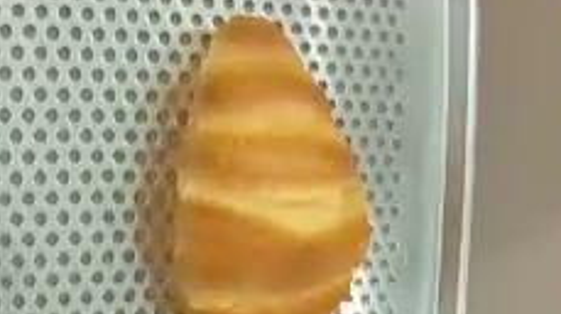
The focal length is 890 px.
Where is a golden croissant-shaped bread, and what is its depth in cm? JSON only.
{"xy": [273, 199], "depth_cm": 27.9}
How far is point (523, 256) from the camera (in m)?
0.388
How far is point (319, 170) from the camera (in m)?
0.285
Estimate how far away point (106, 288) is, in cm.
31.2
